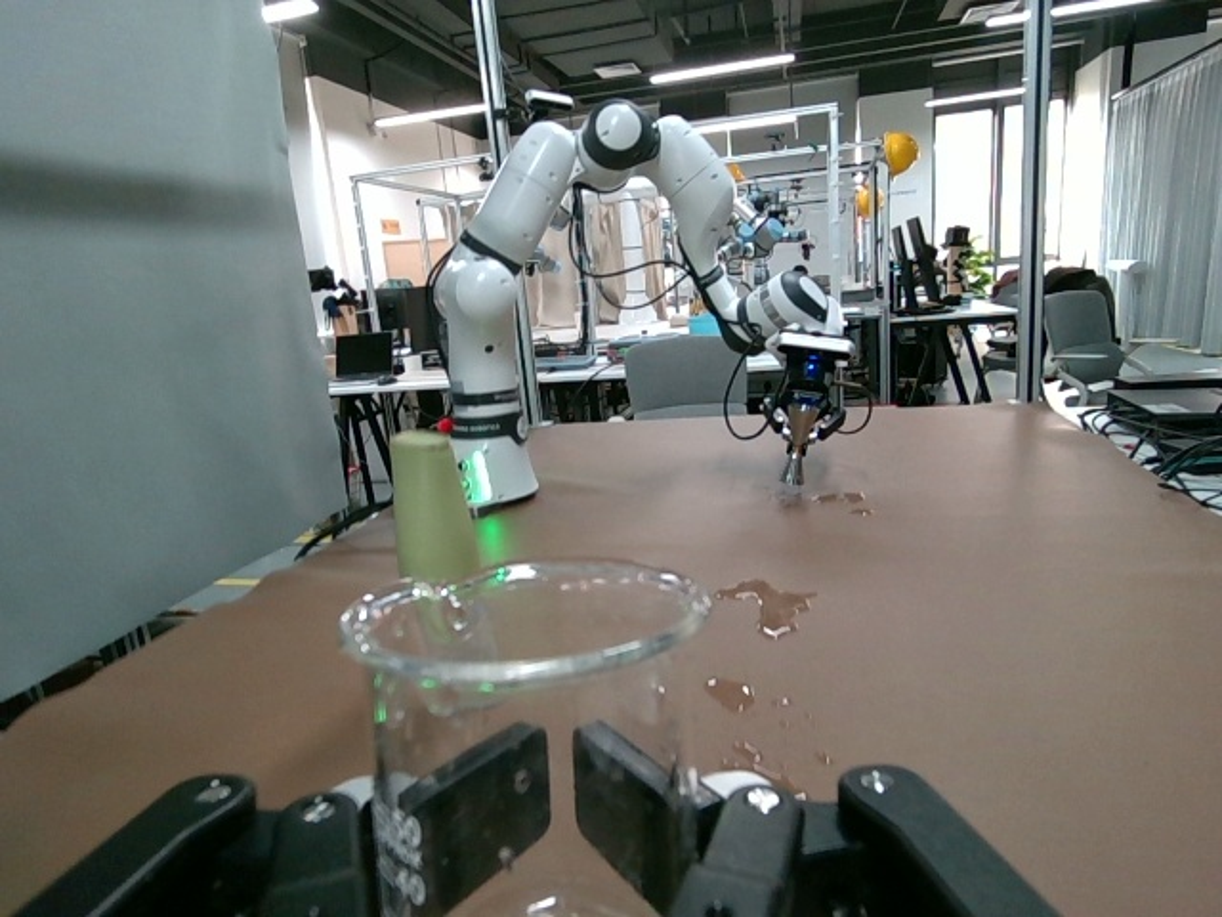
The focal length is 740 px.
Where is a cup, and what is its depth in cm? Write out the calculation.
Location: (537, 782)
Opposite edges: (377, 739), (682, 739)
Apparent span = 682 - 377 = 305 px
Actual span ≈ 4.1 cm
Distance = focal length × actual span / apparent span = 740 × 4.1 / 305 = 9.9 cm
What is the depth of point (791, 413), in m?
1.181
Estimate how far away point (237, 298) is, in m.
1.764
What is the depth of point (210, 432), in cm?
167.4
